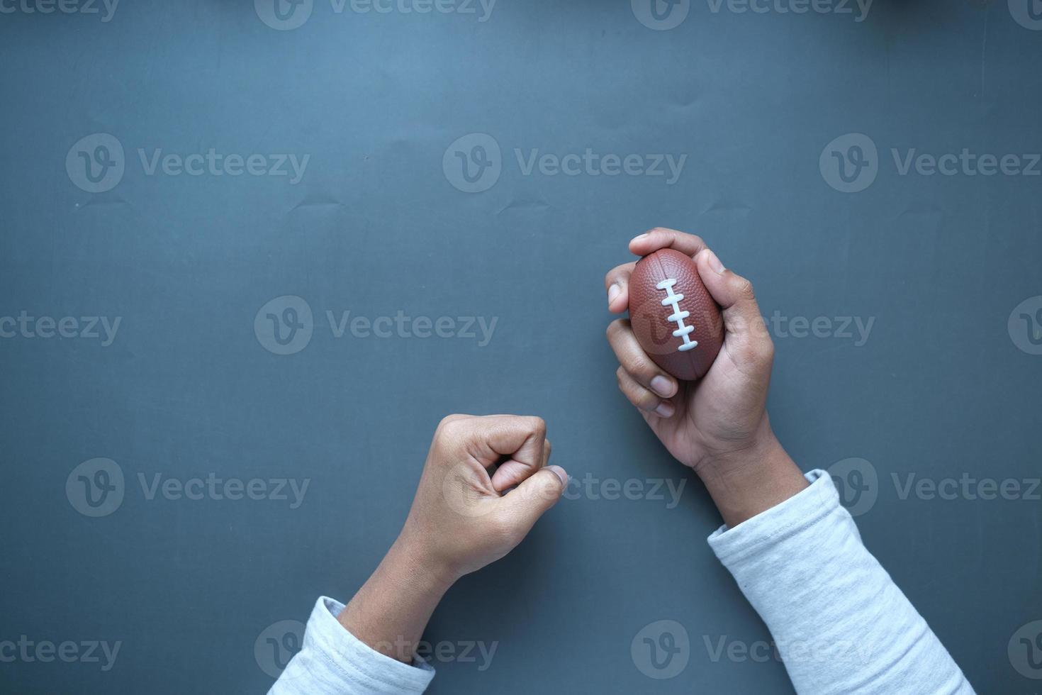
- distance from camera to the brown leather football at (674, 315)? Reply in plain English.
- From the viewpoint of this photo, the brown leather football at (674, 315) is 0.551 m away.
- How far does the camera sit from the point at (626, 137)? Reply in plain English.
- From the viewpoint of this photo, the point at (626, 137) is 0.657 m away.
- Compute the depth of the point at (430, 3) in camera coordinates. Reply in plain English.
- The point at (430, 3) is at a depth of 0.654 m.
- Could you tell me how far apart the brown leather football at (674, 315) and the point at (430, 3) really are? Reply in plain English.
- As the crow flies, the brown leather football at (674, 315) to the point at (430, 3) is 0.320 m.
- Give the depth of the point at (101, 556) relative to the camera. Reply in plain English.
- The point at (101, 556) appears at a camera distance of 0.659 m.
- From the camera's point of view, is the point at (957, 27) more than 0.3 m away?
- yes
